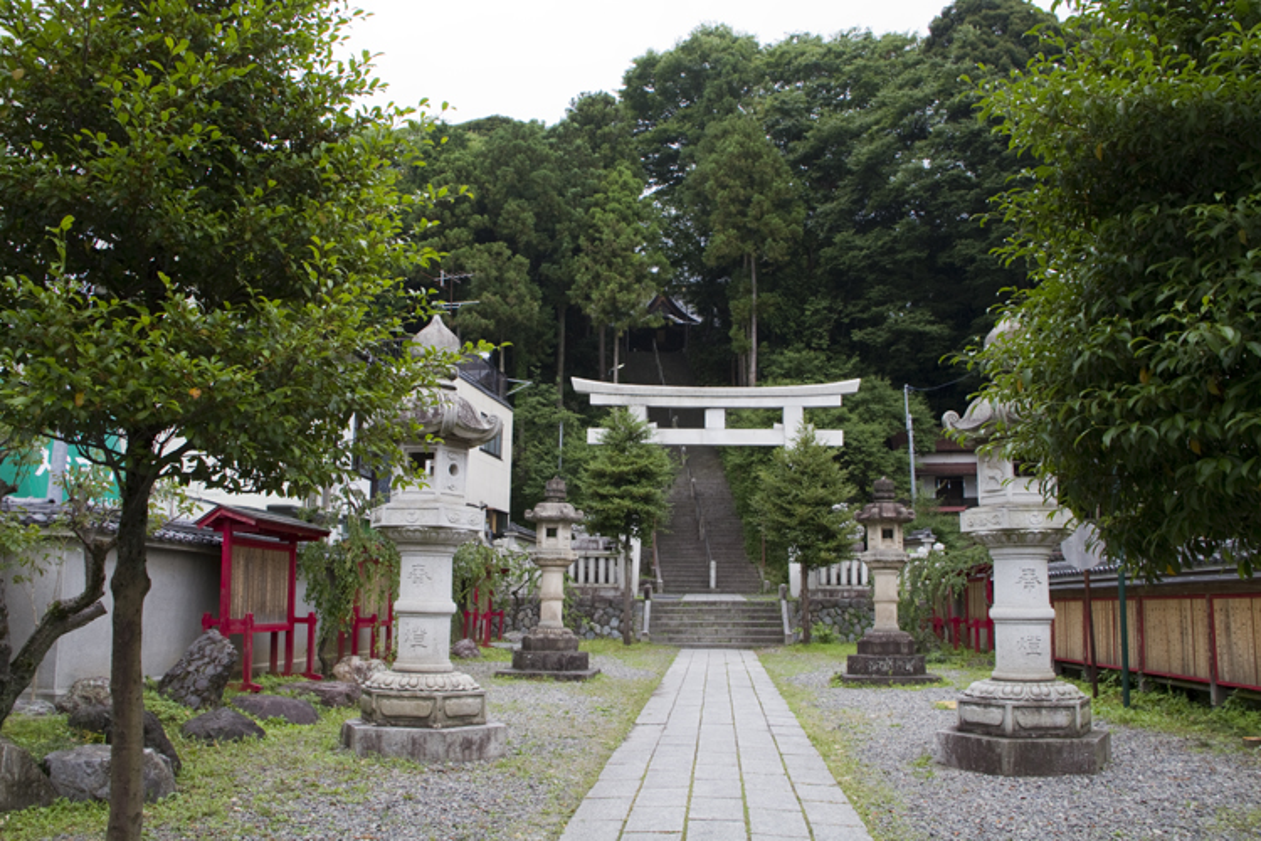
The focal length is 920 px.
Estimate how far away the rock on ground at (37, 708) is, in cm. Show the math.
Edges: (13, 710), (55, 707)
Actual size: about 34.7 cm
Size in the image = sqrt((55 - 13)^2 + (710 - 707)^2) = 42 px
Distance = focal length * actual size / size in the image = 920 * 34.7 / 42 = 760.1 cm
